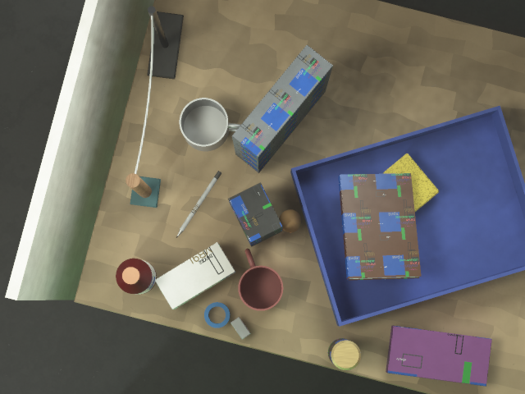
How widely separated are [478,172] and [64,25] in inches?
52.47

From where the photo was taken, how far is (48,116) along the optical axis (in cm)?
349.9

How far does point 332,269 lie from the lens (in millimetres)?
2605

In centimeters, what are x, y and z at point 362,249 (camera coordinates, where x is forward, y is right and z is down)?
(250.6, 18.1, 9.4)

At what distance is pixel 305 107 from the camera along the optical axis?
8.120 ft

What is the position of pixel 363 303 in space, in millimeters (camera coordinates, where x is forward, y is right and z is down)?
(2601, 189, 198)

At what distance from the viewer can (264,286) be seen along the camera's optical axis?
2.602m

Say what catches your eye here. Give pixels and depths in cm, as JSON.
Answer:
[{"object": "pen", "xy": [199, 203], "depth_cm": 260.9}, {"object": "can", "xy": [344, 354], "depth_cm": 246.4}]

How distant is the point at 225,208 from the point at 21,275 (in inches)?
18.37

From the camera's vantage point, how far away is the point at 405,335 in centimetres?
255.9

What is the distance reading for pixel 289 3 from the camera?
264.5cm

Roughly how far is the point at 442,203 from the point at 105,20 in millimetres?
710

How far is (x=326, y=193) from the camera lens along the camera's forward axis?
261.6 centimetres

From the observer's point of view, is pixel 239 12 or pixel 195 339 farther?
pixel 195 339

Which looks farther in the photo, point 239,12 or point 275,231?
point 239,12

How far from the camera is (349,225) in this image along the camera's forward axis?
2.516m

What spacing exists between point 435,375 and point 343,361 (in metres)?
0.199
